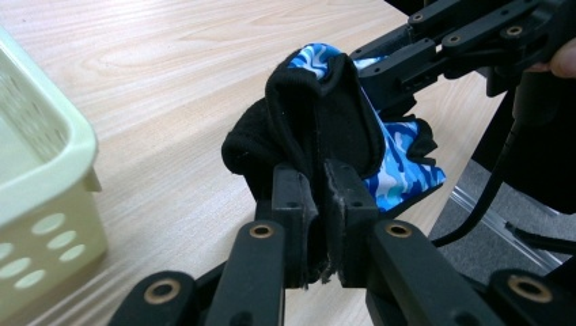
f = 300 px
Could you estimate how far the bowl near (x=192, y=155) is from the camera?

Not found.

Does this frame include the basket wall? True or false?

True.

